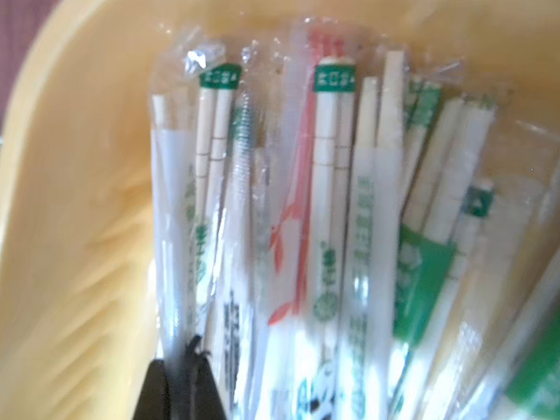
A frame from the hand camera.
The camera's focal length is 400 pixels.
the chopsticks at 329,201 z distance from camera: 4.4 inches
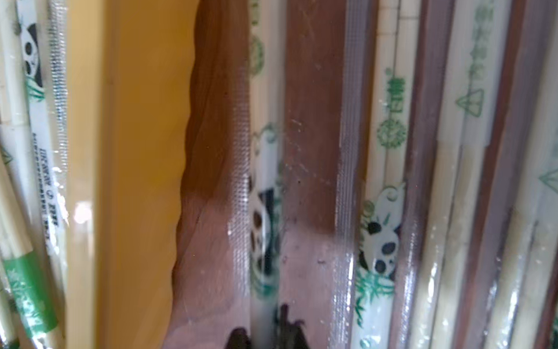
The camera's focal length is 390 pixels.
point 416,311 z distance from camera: 4.8 inches
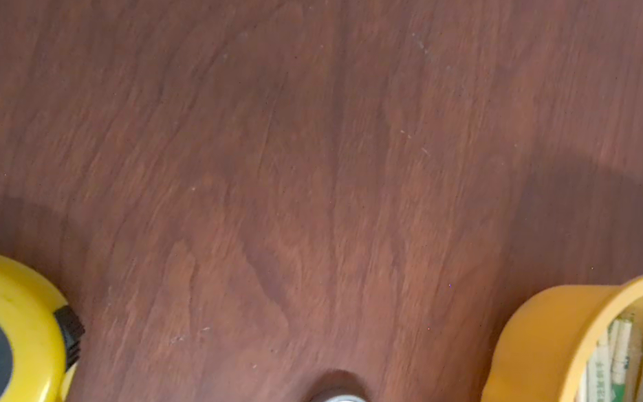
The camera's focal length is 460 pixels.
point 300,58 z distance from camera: 7.5 inches
